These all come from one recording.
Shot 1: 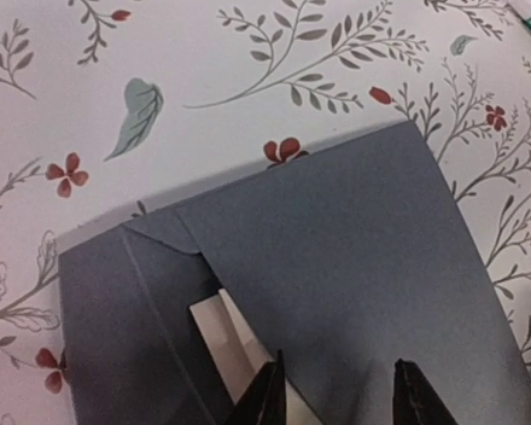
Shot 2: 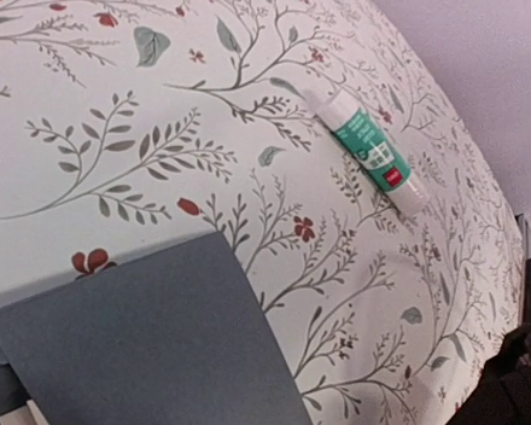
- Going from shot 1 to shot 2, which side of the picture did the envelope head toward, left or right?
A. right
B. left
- B.
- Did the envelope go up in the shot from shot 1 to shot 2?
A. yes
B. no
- B.
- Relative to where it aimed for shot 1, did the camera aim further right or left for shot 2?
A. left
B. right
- B.
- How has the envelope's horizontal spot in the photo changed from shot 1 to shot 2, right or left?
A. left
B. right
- A.
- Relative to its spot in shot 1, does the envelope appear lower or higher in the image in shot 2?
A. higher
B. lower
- B.
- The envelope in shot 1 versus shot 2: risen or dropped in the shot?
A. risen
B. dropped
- A.
